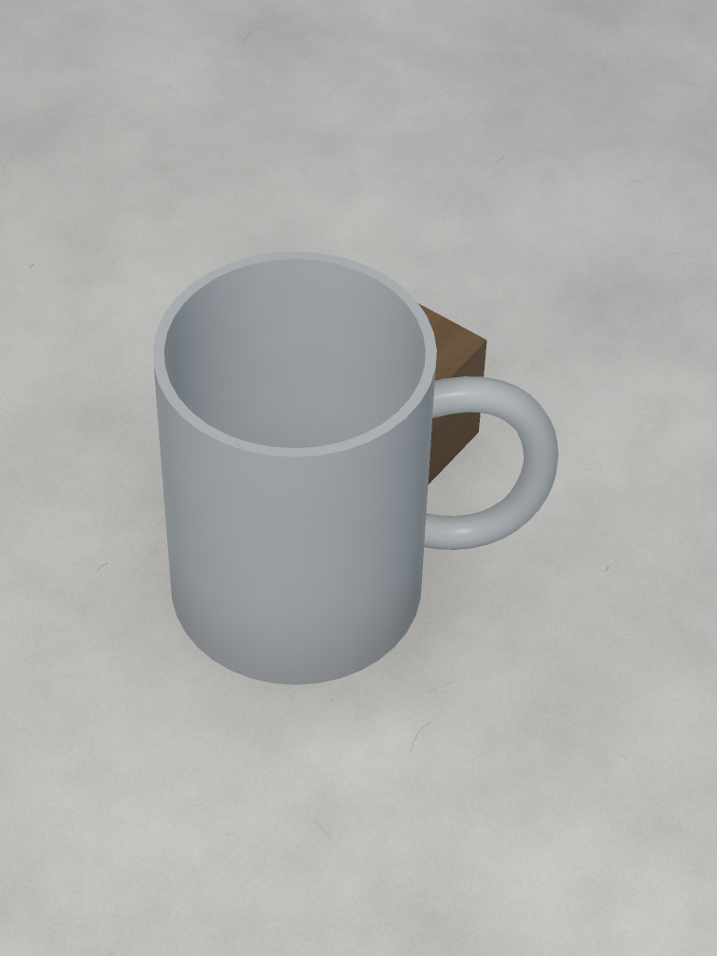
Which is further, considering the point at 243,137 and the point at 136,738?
the point at 243,137

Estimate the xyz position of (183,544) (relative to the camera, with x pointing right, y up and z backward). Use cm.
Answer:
(-4.9, -1.9, -61.9)

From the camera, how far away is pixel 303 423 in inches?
26.19

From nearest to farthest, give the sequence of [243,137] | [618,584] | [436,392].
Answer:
[436,392] → [618,584] → [243,137]

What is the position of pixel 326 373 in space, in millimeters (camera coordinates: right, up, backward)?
(-9, 31, -647)

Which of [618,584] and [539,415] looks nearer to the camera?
[539,415]

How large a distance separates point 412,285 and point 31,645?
0.631 ft

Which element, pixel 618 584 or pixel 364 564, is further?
pixel 618 584

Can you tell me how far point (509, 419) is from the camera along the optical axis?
1.987 feet

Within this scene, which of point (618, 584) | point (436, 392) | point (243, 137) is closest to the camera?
point (436, 392)

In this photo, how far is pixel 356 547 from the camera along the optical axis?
60.1 centimetres

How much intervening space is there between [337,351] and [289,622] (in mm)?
81

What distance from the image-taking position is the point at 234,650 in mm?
637

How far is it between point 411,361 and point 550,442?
0.148 ft

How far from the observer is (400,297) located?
23.77 inches

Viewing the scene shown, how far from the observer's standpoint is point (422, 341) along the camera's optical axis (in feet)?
1.959

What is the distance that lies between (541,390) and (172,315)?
16.6 cm

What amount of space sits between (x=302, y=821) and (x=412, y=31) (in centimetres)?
35.4

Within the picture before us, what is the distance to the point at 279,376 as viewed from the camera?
649 millimetres

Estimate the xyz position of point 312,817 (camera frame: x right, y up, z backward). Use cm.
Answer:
(-1.3, -9.5, -61.4)

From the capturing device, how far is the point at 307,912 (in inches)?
23.40

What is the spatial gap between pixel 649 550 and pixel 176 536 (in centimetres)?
15.2

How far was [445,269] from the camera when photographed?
29.81 inches
